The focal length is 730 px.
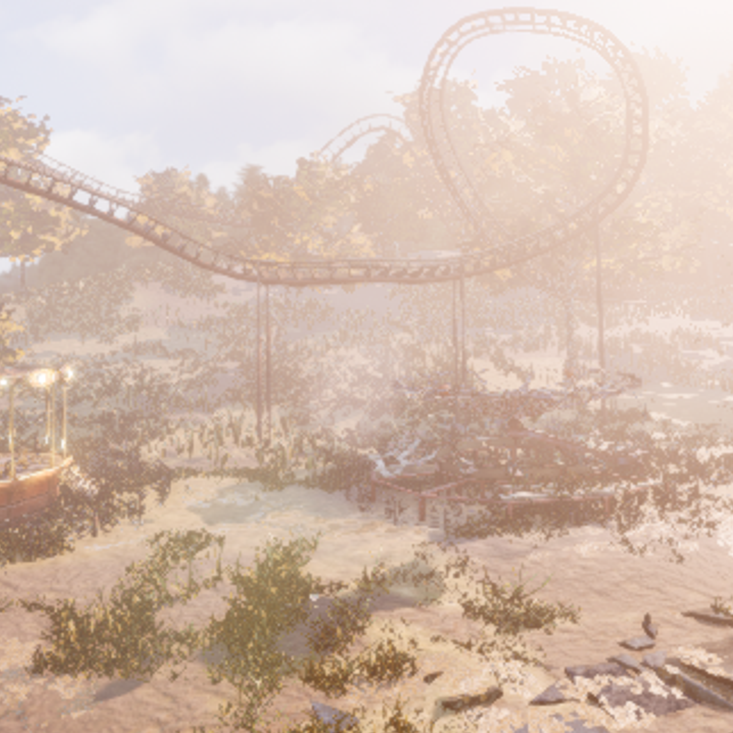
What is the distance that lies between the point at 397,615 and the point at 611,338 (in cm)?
4896

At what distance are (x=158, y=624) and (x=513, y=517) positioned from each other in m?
11.0

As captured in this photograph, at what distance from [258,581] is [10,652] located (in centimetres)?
523

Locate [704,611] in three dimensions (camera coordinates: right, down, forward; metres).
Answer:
(7.76, 5.49, 16.64)

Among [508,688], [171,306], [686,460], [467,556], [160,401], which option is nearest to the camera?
[508,688]

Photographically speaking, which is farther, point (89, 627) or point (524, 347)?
point (524, 347)

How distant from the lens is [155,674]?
51.2 ft

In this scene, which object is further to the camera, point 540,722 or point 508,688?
point 508,688

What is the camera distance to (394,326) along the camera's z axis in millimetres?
69252

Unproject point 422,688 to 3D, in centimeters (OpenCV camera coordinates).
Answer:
(112, 572, 1409)

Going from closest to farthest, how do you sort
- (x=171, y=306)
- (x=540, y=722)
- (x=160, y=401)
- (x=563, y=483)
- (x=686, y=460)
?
(x=540, y=722)
(x=563, y=483)
(x=686, y=460)
(x=160, y=401)
(x=171, y=306)

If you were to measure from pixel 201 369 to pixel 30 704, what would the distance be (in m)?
43.2

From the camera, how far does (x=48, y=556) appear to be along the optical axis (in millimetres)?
23549

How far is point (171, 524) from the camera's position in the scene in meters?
26.5

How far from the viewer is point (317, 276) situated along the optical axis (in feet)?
124

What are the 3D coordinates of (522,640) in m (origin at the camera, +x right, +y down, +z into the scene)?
(3.45, 5.77, 16.26)

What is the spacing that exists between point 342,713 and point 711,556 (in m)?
11.6

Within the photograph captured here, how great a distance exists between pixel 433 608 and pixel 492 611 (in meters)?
1.38

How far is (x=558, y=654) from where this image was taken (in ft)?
51.0

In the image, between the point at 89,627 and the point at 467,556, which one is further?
the point at 467,556

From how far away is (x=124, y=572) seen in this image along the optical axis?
857 inches

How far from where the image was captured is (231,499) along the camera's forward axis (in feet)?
97.2

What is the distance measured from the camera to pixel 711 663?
14.2 m
